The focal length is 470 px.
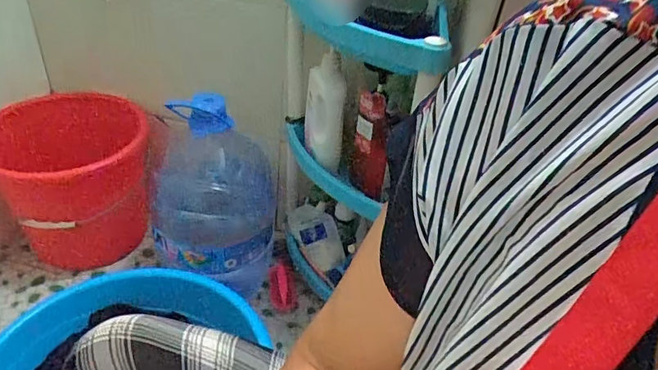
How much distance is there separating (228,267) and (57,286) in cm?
41.2

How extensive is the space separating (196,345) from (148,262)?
768mm

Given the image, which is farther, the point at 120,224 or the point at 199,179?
the point at 120,224

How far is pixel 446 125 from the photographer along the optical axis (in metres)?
0.225

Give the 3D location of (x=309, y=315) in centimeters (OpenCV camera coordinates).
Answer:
(-4.2, 28.5, 103.3)

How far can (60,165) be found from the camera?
88.3cm

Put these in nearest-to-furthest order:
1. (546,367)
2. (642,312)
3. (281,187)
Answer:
(642,312) < (546,367) < (281,187)

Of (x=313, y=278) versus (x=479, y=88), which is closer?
(x=479, y=88)

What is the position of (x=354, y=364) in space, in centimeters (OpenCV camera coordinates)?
(1.6, 11.2, 29.6)

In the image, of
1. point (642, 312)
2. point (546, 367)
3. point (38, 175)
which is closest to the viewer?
point (642, 312)

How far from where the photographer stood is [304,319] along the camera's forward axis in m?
1.021

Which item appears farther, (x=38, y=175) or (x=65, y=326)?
(x=38, y=175)

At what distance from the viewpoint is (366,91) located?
838mm

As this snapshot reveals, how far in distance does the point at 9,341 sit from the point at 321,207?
2.067 feet

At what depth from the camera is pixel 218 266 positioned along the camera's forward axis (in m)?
0.908

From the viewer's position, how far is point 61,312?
2.567 feet

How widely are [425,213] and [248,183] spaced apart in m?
0.740

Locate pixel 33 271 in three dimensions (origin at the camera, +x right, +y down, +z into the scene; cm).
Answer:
(-64.4, 18.8, 102.9)

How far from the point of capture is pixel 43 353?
77.3 cm

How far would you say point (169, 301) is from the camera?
2.855 ft

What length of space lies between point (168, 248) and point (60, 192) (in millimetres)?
237

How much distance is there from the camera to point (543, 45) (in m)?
0.203

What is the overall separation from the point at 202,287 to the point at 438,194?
734mm
